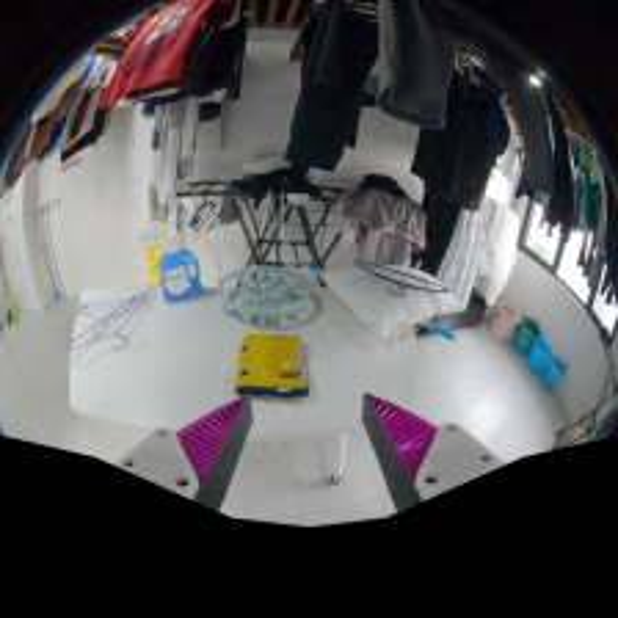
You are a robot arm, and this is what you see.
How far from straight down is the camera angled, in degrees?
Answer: 57
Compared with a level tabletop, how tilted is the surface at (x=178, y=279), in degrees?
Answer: 90
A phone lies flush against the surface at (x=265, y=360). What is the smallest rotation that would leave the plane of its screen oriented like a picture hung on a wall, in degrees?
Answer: 90
